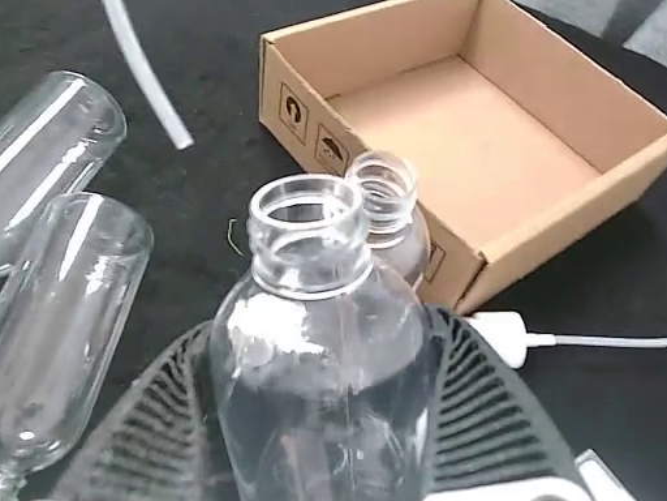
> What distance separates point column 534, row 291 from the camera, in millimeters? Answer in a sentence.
The distance from the camera to point column 534, row 291 is 276 mm.
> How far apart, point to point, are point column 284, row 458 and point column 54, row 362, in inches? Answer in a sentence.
The vector from point column 284, row 458 to point column 54, row 362 has a length of 5.0 in.
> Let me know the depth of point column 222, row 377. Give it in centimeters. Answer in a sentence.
Seen from the camera, point column 222, row 377 lies at a depth of 10.7 cm.
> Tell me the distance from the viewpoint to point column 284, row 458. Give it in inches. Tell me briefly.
Point column 284, row 458 sits 4.2 in from the camera.
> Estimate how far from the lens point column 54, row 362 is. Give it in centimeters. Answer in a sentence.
The distance from the camera to point column 54, row 362 is 20.0 cm.
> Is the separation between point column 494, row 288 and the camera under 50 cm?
yes
